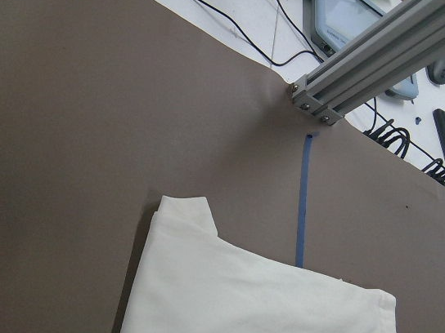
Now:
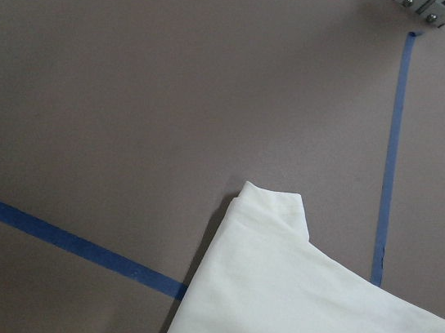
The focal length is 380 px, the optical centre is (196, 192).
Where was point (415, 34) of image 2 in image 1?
[311, 136]
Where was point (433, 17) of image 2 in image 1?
[326, 118]
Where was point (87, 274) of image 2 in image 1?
out of view
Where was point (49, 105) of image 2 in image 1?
out of view
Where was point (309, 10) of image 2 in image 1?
[223, 125]
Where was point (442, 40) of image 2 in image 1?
[334, 135]
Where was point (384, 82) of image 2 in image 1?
[290, 190]
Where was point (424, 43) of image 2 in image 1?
[320, 142]
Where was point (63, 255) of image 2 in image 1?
out of view
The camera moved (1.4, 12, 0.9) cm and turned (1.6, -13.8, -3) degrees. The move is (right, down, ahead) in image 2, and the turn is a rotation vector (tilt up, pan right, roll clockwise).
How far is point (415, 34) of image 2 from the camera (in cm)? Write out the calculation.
In image 1: (311, 136)
Lens distortion: small
Corrected for the turn = (311, 136) rotated by (-1.6, 13.8, 3) degrees = (423, 150)
Parallax in y = 150 - 34 = 116 px
Pixels from centre = 150 - 192 = -42 px
Depth = (focal length * move down - pixels from centre * move ahead) / parallax = (380 * 12 - (-42) * 0.9) / 116 = (4560 - (-37.8)) / 116 = 4597.8 / 116 = 39.6 cm
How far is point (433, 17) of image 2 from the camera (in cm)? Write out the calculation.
In image 1: (326, 118)
Lens distortion: small
Corrected for the turn = (326, 118) rotated by (-1.6, 13.8, 3) degrees = (443, 131)
Parallax in y = 131 - 17 = 114 px
Pixels from centre = 131 - 192 = -61 px
Depth = (focal length * move down - pixels from centre * move ahead) / parallax = (380 * 12 - (-61) * 0.9) / 114 = (4560 - (-54.9)) / 114 = 4614.9 / 114 = 40.5 cm
